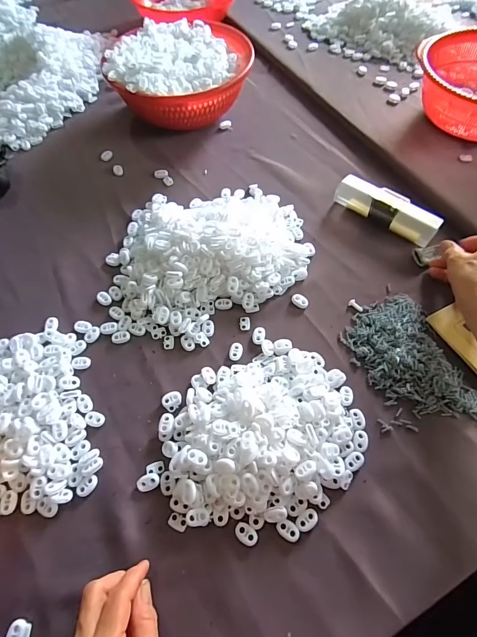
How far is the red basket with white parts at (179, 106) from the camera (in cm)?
63.6
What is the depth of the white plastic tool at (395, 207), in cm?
50.7
